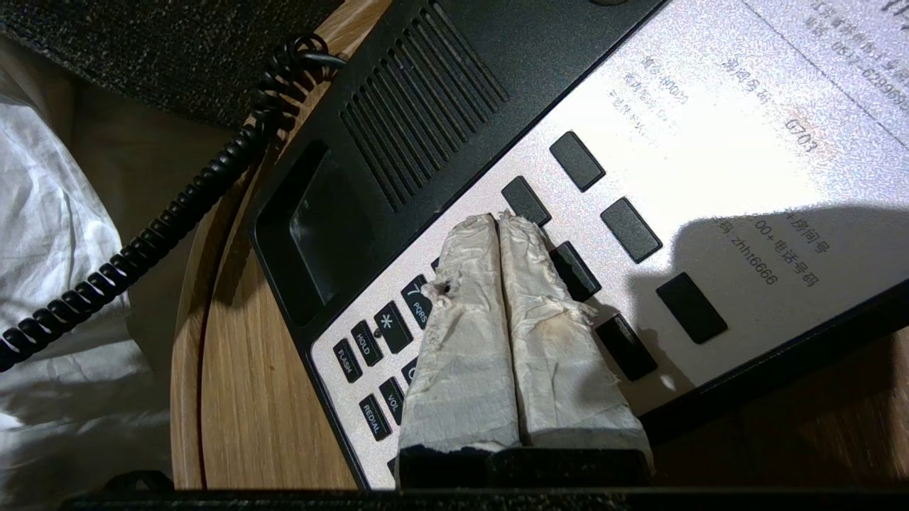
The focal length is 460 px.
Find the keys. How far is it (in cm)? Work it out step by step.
Position in the image: (525, 201)
Edge pixels: (510, 183), (541, 227)
Span in pixels = √((541 − 510)² + (227 − 183)²) = 54 px
True span ≈ 1.5 cm
Distance from the camera = focal length × true span / span in pixels = 460 × 1.5 / 54 = 12.8 cm
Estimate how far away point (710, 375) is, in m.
0.10
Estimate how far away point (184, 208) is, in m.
0.24
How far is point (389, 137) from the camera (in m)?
0.15
